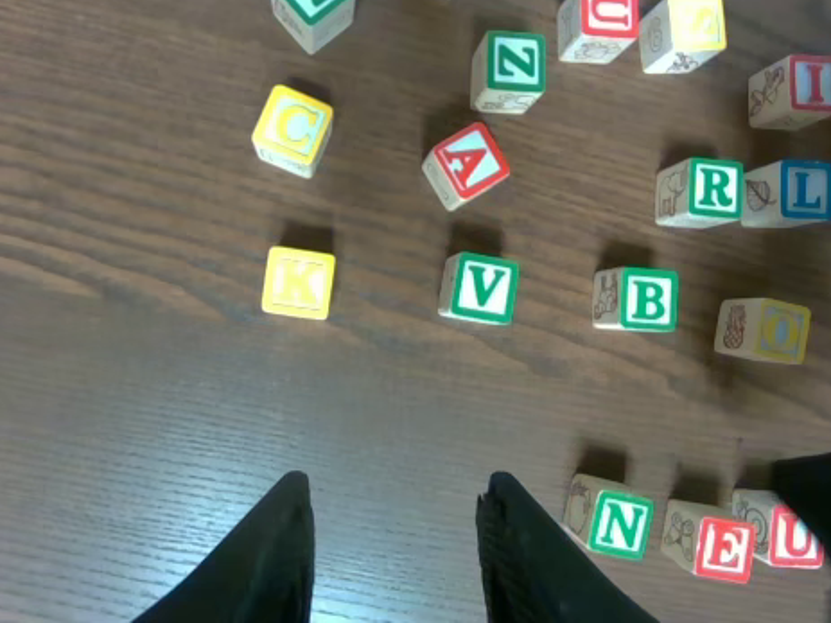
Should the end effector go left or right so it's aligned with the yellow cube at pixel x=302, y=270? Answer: Left
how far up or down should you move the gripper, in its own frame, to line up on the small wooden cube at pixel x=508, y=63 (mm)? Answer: 51 millimetres up
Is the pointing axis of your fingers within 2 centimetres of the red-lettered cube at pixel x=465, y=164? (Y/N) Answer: N
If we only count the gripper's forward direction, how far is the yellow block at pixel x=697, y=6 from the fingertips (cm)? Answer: Roughly 26.0 centimetres
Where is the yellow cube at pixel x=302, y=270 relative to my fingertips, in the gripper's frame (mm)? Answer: 40 millimetres left, 32 millimetres down and 174 millimetres forward
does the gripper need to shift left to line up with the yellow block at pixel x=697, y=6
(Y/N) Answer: N
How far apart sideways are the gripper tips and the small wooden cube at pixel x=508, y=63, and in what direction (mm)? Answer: 57 millimetres right
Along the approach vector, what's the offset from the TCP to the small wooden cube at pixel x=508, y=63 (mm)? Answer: Roughly 232 millimetres
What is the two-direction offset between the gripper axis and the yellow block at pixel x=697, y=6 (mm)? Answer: 156 millimetres right and 77 millimetres up
